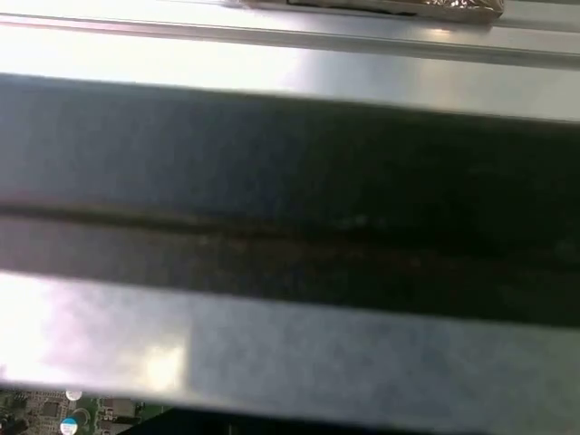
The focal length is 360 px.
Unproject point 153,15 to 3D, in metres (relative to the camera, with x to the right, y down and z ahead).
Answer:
(-0.079, -0.121, 0.207)

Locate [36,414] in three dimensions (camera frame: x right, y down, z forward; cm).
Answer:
(-11.9, 9.0, 16.7)

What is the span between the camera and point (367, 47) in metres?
0.21

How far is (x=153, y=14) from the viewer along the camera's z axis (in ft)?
0.68

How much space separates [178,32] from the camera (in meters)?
0.21

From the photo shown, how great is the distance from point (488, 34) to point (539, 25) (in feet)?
0.10

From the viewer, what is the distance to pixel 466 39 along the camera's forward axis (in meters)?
0.21

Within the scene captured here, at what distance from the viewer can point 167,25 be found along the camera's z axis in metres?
0.21

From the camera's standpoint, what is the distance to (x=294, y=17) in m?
0.21

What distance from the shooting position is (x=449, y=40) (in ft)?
0.68

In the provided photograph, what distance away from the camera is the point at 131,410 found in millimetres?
163

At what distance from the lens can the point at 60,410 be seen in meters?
0.17

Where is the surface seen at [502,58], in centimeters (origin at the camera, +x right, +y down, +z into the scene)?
(12.4, -9.5, 20.6)
